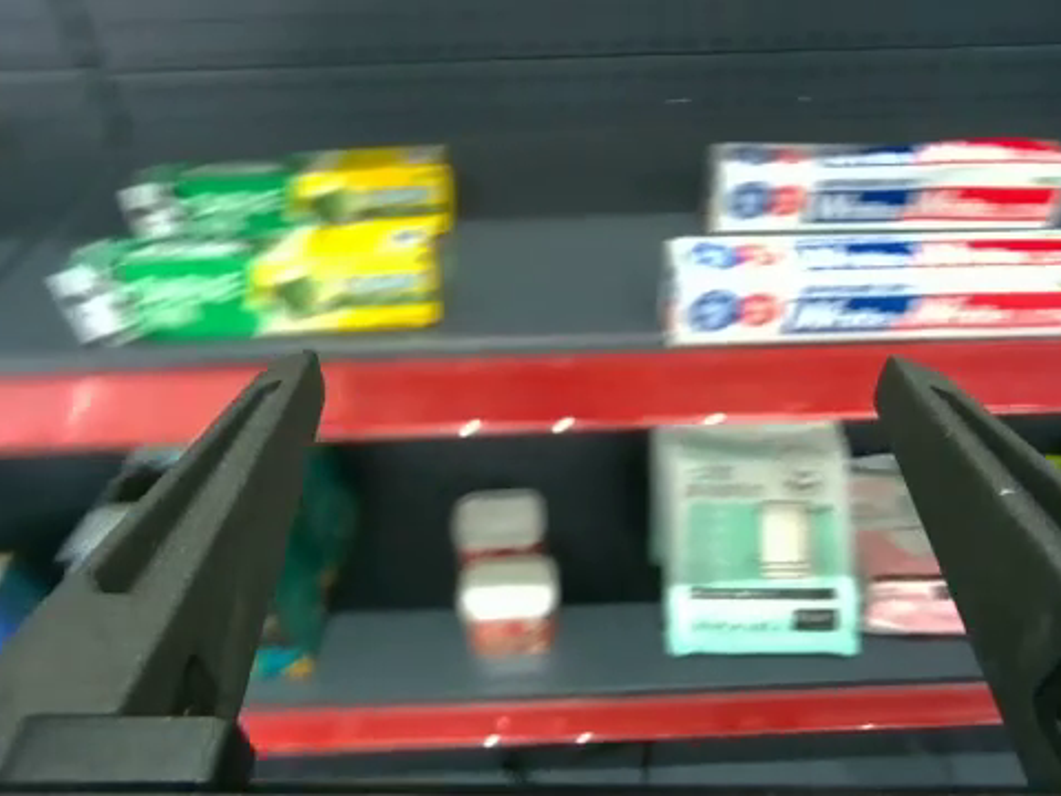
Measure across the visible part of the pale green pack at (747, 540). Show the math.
True size ≈ 18.2 cm
Edges: (652, 544), (851, 537)
Size in pixels = √((851 - 652)² + (544 - 537)²) = 199 px
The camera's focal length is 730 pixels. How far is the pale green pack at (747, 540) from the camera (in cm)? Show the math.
Distance = focal length · true size / size in pixels = 730 · 18.2 / 199 = 66.8 cm
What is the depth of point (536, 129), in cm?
57.0
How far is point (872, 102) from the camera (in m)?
0.582
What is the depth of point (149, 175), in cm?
43.5
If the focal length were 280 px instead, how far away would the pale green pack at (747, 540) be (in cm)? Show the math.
Distance = focal length · true size / size in pixels = 280 · 18.2 / 199 = 25.6 cm
